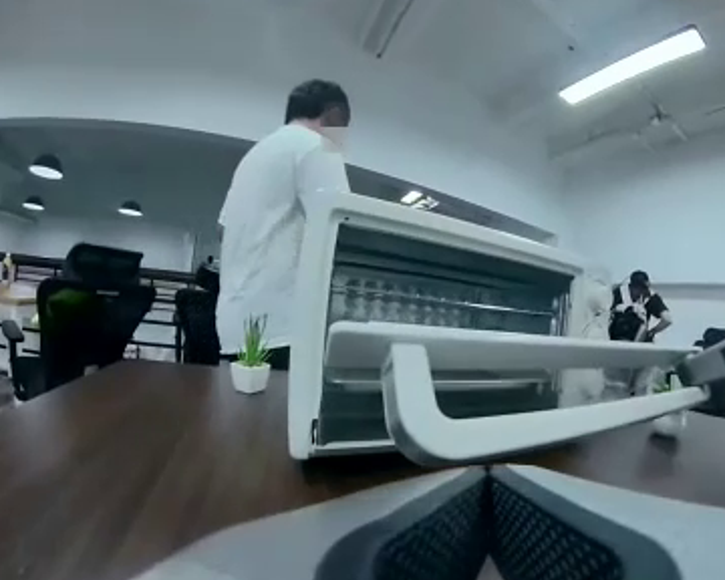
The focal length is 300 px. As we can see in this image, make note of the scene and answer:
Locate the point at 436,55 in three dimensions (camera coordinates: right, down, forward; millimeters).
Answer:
(543, -2321, 2557)

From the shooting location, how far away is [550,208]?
10.459 feet

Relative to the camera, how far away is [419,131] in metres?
2.865

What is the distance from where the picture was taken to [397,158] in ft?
9.363

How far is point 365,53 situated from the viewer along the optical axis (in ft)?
8.776

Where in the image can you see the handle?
[510, 429]

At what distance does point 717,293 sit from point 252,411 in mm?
3315

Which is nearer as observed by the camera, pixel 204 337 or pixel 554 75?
pixel 204 337

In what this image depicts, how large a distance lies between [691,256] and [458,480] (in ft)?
10.820

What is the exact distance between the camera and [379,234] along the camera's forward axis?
12.04 inches

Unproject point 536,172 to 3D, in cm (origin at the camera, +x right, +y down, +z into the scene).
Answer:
(200.1, -149.8, 312.7)

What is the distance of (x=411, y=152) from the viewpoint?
287.2 centimetres

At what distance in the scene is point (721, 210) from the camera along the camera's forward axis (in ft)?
4.515

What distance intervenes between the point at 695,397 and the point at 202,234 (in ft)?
15.944

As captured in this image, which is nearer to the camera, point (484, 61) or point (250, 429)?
point (250, 429)

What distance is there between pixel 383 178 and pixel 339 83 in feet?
3.257

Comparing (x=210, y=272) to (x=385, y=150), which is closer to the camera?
(x=210, y=272)

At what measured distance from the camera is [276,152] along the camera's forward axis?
847 mm
